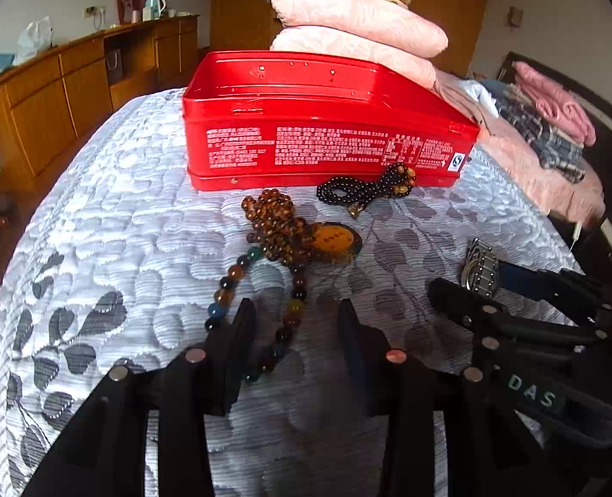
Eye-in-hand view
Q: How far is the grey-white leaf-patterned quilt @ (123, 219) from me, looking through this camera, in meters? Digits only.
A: 0.149
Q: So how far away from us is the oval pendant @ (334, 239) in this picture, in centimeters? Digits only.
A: 15.2
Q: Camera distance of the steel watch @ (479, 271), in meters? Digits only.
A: 0.148
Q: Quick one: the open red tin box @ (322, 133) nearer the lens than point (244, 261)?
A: no
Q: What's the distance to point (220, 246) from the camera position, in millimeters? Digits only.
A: 147
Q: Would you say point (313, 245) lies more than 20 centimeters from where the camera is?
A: no
